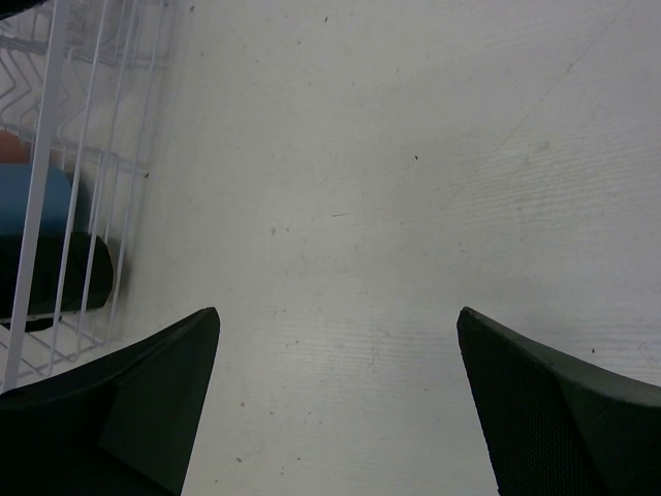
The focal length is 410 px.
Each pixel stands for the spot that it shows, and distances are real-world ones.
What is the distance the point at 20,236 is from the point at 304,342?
275 millimetres

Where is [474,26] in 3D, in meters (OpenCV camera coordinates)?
(0.091, -0.153, 0.270)

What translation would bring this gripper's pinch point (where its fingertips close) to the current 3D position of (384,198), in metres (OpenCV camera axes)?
(0.035, -0.059, 0.153)

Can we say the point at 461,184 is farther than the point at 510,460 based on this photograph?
Yes

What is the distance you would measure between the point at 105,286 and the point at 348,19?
336mm

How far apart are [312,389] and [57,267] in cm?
25.7

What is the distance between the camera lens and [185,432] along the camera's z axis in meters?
0.12

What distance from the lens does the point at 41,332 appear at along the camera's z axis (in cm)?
50.3

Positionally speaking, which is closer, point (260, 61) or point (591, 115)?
point (591, 115)

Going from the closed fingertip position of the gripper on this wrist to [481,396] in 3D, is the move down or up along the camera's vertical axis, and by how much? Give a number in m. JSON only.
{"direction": "down", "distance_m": 0.026}

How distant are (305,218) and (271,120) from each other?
3.56 inches

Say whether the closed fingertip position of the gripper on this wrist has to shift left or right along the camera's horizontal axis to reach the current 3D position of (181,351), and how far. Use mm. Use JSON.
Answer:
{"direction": "left", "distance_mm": 42}

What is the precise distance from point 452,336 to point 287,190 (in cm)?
17.4

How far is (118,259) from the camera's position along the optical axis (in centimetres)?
43.6

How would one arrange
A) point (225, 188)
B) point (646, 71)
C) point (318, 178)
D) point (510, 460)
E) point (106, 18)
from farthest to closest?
point (106, 18), point (225, 188), point (318, 178), point (646, 71), point (510, 460)

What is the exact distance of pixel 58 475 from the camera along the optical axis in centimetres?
6.4

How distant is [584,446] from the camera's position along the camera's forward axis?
7.4 cm

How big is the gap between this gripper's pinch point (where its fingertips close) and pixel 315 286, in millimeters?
183

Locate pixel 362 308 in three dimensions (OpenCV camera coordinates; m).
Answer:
(0.018, 0.042, 0.314)

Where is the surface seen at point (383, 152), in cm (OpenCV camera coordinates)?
(3.3, -7.6, 30.2)

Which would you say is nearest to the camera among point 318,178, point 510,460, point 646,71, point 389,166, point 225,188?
point 510,460

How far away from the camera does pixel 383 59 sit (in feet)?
0.98

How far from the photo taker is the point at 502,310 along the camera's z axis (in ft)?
0.88

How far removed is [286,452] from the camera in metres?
0.35

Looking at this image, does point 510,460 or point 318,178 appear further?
point 318,178

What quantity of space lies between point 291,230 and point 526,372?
0.26 meters

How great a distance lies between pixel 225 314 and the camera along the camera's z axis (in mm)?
374
